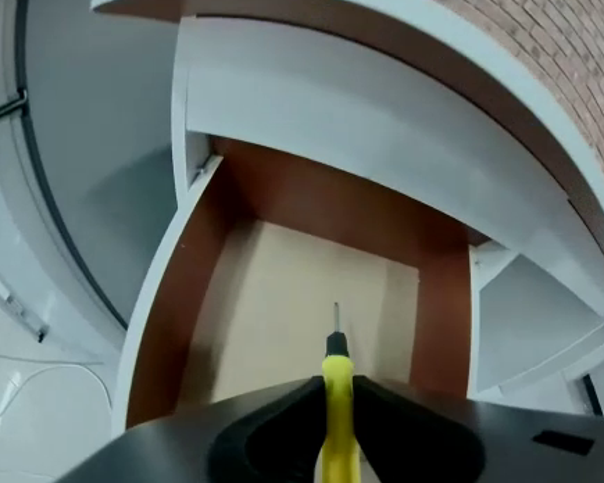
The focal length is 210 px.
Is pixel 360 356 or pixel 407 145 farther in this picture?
pixel 360 356

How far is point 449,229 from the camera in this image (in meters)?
0.189

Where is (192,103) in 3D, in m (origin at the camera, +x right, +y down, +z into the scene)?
(-0.075, -0.094, 0.127)

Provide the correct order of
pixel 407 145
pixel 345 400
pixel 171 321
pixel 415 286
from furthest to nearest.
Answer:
pixel 415 286 → pixel 171 321 → pixel 407 145 → pixel 345 400

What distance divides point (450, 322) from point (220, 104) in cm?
28.4

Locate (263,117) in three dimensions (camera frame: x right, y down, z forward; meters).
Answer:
(-0.026, -0.079, 0.128)

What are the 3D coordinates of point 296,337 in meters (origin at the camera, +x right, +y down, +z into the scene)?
(-0.008, 0.106, 0.217)

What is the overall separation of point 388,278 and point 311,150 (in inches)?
7.89

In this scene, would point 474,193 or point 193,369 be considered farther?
point 193,369

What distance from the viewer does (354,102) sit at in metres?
0.108

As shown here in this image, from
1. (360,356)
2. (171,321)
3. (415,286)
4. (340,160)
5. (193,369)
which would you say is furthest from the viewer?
(415,286)

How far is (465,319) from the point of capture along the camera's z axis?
162 mm

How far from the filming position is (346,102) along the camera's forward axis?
10.9 centimetres

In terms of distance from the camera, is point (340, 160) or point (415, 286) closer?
point (340, 160)

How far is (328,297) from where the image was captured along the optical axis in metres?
0.242

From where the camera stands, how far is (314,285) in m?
0.246

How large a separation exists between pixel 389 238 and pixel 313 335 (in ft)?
0.478

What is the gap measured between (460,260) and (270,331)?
0.232 metres

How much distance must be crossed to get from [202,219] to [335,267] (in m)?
0.160

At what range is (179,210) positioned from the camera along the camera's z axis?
16.3 centimetres

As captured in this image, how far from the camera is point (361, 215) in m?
0.216

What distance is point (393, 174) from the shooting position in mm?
134

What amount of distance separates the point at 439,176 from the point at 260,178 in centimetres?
15.6
